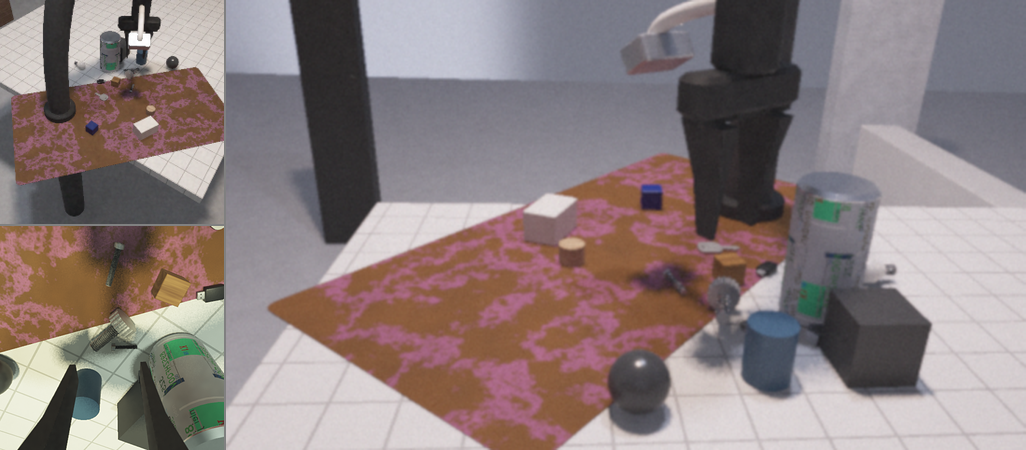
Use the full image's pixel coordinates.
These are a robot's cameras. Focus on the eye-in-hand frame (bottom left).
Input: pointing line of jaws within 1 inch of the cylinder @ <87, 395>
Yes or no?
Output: No.
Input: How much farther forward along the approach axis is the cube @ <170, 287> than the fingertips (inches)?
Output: Around 2.3 inches.
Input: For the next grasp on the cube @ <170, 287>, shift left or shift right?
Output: Right.
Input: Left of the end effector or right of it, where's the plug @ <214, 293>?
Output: Right.
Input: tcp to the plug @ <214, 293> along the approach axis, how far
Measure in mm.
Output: Around 74 millimetres.
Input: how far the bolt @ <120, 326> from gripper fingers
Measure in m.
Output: Around 0.055 metres.
